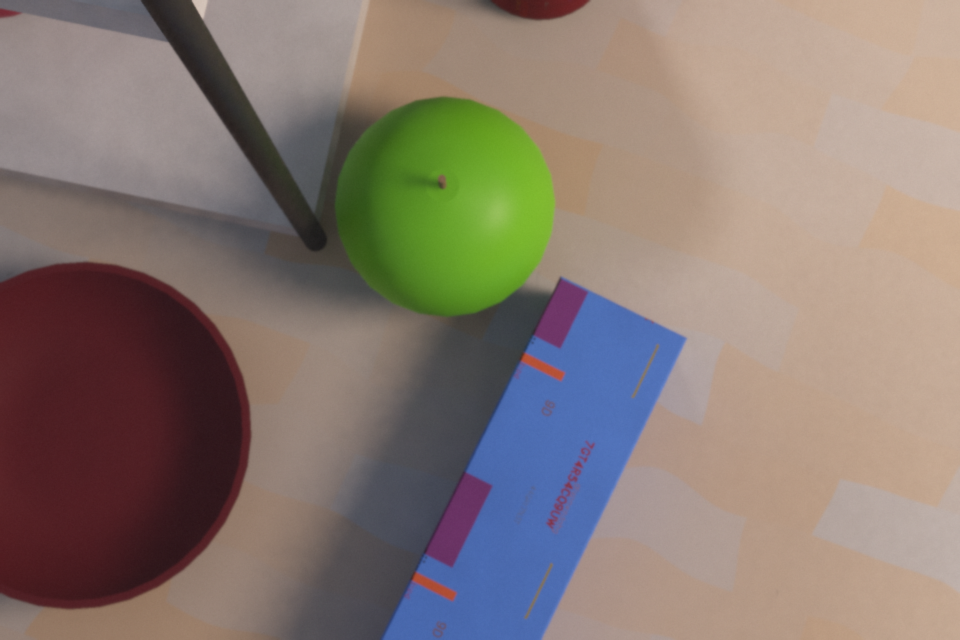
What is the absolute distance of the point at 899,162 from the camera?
55.3 cm

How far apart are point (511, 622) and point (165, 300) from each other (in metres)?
0.162

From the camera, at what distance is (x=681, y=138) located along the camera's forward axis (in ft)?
1.819

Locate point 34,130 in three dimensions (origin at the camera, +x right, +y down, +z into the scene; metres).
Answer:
(-0.158, -0.067, 0.538)

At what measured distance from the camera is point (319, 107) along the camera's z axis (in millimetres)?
539

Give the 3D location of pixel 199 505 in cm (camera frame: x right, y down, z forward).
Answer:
(-9.7, 6.4, 52.5)

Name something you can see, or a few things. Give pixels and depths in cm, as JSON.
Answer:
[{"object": "bowl", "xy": [111, 434], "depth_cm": 53.7}]

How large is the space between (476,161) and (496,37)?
92mm

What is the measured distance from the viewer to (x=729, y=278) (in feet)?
1.798

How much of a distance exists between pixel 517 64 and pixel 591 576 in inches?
7.38

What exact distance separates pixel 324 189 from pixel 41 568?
164 millimetres

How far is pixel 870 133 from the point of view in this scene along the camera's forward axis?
21.83 inches

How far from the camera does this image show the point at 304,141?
21.15 inches

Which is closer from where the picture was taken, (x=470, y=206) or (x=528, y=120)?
(x=470, y=206)

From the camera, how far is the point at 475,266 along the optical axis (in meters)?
0.489

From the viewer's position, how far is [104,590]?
0.513m

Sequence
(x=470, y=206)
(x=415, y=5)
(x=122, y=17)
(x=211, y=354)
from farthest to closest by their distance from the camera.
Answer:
(x=415, y=5) > (x=211, y=354) > (x=470, y=206) > (x=122, y=17)

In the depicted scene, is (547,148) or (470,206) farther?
(547,148)
